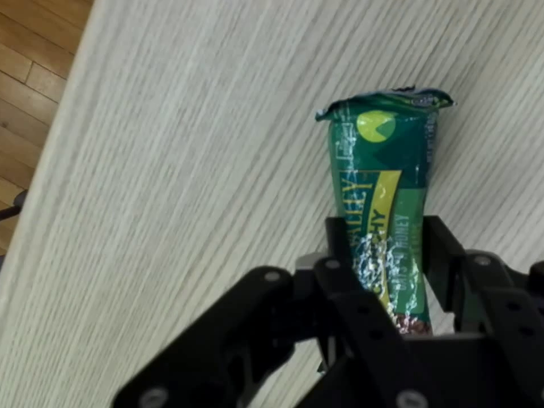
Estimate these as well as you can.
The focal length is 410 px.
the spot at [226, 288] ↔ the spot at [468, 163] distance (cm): 14.0
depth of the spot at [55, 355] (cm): 25.7
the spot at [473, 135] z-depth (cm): 18.7
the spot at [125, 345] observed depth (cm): 24.7
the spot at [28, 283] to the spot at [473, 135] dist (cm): 25.2
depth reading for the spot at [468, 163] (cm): 19.0
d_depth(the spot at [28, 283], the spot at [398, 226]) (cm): 9.1
